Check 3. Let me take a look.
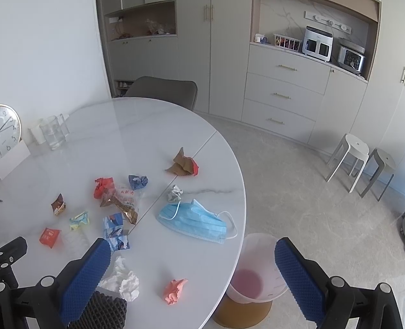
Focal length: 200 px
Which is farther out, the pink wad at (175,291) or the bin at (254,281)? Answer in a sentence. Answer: Between the pink wad at (175,291) and the bin at (254,281), the object deeper in the scene is the bin.
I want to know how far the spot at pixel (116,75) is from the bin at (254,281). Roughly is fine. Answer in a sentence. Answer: The 3D distance between the spot at pixel (116,75) and the bin at (254,281) comes to 299 centimetres.
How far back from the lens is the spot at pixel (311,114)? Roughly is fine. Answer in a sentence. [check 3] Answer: Looking through the camera, the spot at pixel (311,114) is about 172 centimetres away.
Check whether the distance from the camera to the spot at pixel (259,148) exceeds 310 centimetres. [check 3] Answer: No.
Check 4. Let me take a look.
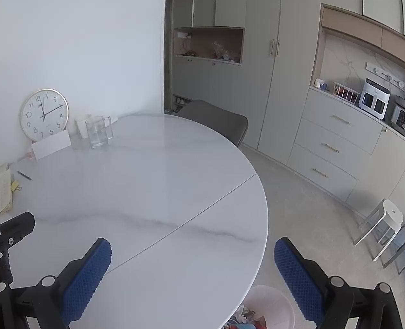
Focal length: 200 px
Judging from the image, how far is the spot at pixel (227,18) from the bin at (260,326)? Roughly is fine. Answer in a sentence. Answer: The distance separating the spot at pixel (227,18) and the bin at (260,326) is roughly 257 centimetres.
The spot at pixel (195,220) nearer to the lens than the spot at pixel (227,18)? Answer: Yes.
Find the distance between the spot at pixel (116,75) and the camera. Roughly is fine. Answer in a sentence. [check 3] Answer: The distance between the lens and the spot at pixel (116,75) is 255 centimetres.
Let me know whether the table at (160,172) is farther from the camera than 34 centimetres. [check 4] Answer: Yes.
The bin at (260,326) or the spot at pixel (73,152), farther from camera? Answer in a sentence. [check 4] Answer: Out of the bin at (260,326) and the spot at pixel (73,152), the one further from the camera is the spot at pixel (73,152).
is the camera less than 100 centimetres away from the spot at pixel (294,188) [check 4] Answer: No.
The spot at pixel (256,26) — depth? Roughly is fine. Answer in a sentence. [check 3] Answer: The camera is separated from the spot at pixel (256,26) by 157 centimetres.
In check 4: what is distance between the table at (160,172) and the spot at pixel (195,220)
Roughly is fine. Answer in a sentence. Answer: The table at (160,172) and the spot at pixel (195,220) sit about 23 centimetres from each other.
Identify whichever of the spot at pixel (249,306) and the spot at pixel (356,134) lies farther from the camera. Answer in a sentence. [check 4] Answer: For the spot at pixel (249,306) versus the spot at pixel (356,134), the deeper object is the spot at pixel (356,134).
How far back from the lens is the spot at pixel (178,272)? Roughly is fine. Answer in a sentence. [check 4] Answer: The distance from the camera to the spot at pixel (178,272) is 38 centimetres.
